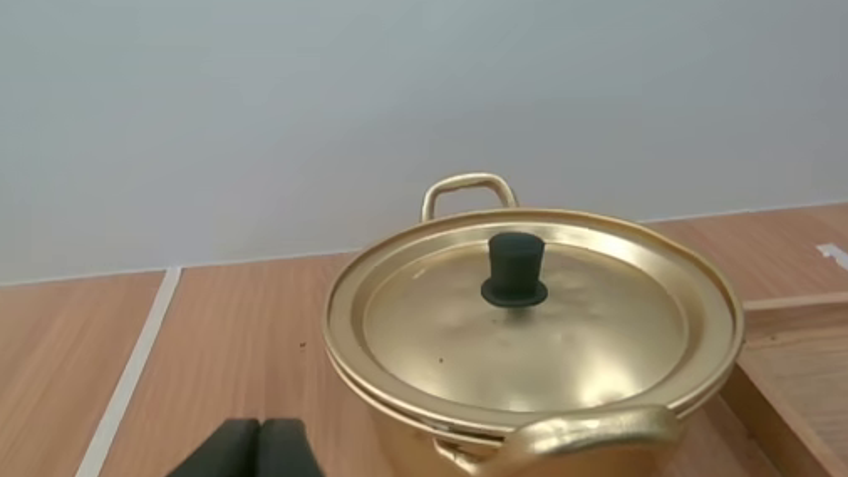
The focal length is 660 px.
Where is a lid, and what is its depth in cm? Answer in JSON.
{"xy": [481, 320], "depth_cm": 26.4}
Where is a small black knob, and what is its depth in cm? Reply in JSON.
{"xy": [515, 253], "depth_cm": 26.1}
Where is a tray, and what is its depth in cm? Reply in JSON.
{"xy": [791, 387], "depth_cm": 30.4}
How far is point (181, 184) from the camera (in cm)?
47.1
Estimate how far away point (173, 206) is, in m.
0.480
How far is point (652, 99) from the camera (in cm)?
43.6
